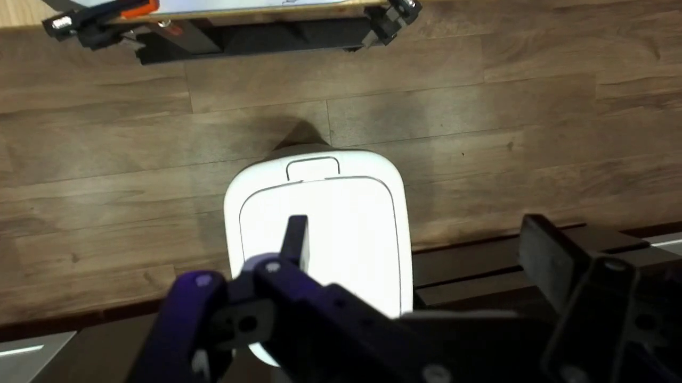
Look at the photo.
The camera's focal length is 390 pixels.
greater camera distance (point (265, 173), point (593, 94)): point (593, 94)
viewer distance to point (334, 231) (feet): 2.1
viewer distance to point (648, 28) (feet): 4.2
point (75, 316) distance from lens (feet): 4.0
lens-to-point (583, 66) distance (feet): 4.1
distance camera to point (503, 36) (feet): 4.0
